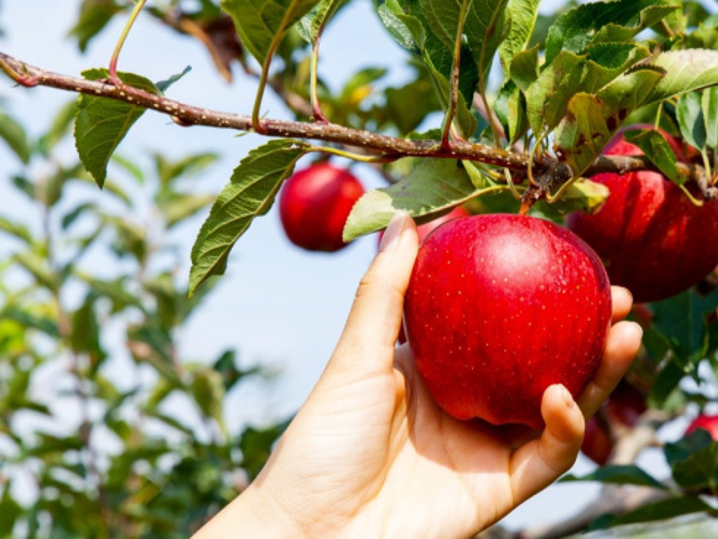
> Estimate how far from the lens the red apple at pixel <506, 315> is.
0.58 metres
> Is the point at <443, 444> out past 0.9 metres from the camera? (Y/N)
N
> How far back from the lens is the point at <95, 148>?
0.59 metres
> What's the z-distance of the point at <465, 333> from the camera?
0.59 metres
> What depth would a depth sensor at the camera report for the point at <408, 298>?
0.62 metres
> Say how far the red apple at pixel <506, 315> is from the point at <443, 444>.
0.11 metres
